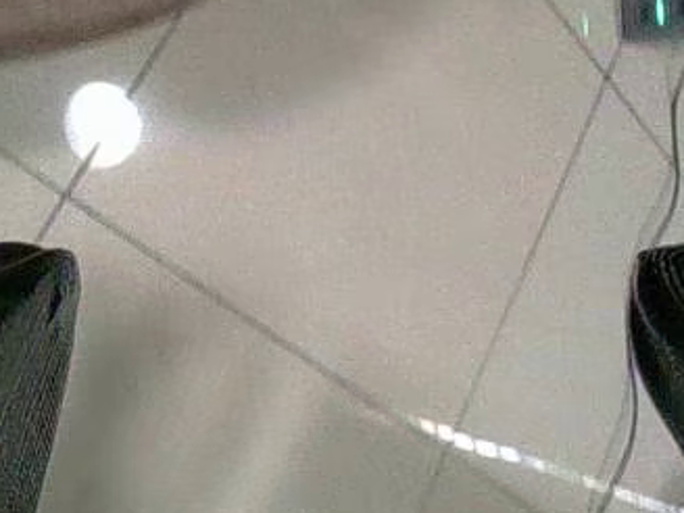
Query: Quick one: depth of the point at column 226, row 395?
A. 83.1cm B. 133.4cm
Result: A
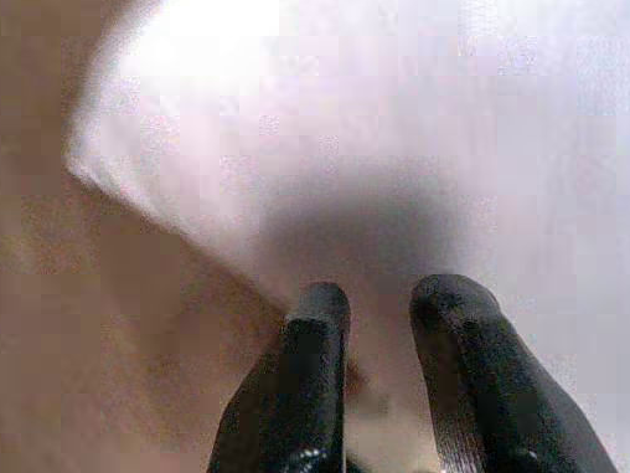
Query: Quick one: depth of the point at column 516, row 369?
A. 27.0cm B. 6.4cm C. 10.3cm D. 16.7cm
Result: B
